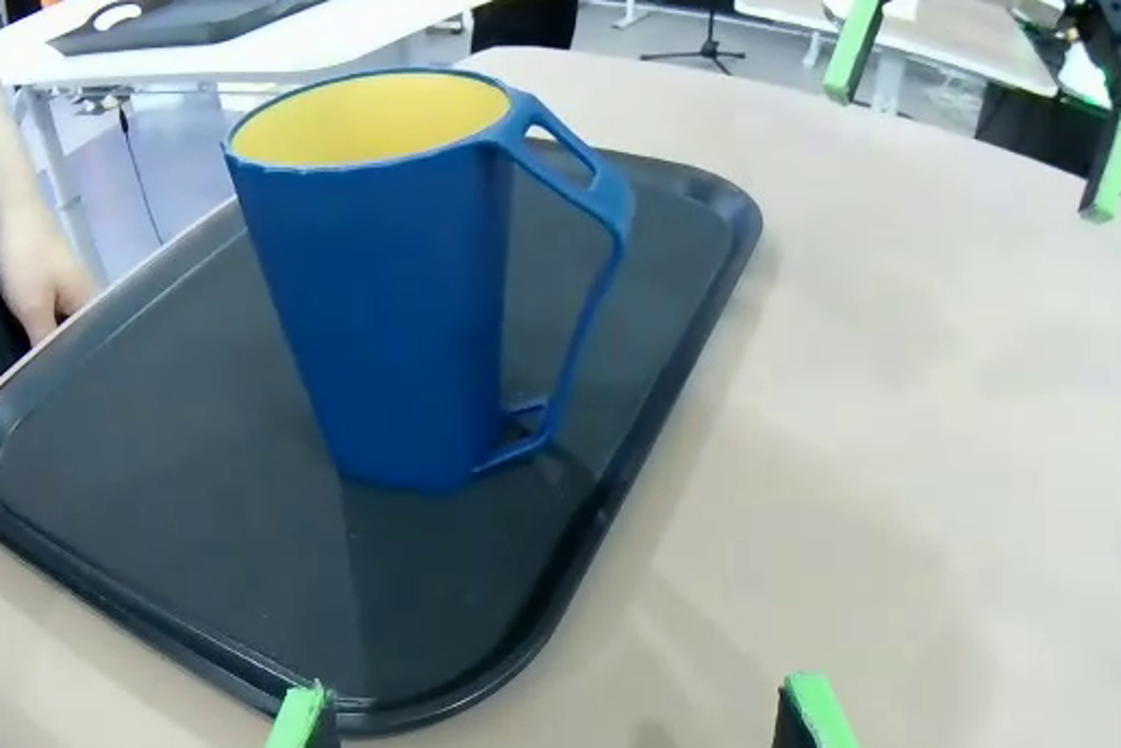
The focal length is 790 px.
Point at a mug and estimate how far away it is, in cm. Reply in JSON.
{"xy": [418, 275], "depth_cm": 18.8}
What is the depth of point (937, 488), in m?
0.260
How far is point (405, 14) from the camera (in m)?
0.755
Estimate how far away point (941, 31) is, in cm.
123.4
